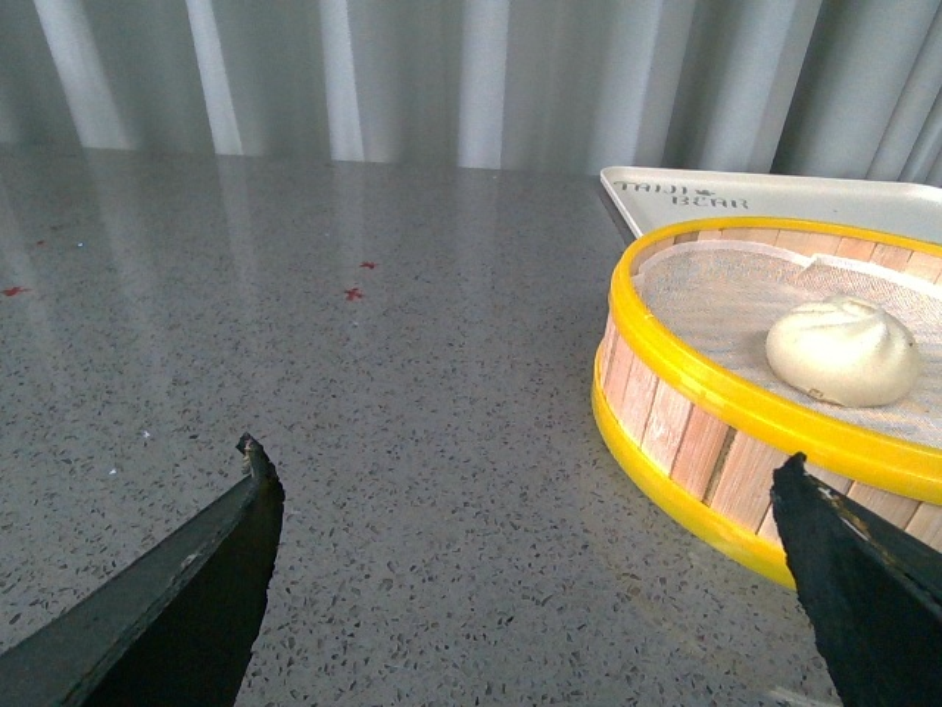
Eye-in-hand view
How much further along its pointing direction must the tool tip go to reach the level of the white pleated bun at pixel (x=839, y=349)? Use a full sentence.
In the pointing direction, the distance still to close between the jaws and the white pleated bun at pixel (x=839, y=349) is 139mm.
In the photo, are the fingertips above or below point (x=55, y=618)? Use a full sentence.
In the photo, the fingertips are above point (x=55, y=618).
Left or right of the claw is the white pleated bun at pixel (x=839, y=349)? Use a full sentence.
To line up with the white pleated bun at pixel (x=839, y=349), the gripper must shift right.
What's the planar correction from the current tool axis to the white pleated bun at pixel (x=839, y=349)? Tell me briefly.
It's 148mm right and 50mm down.
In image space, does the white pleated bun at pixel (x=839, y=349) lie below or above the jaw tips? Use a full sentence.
The white pleated bun at pixel (x=839, y=349) appears above the jaw tips in the photo.
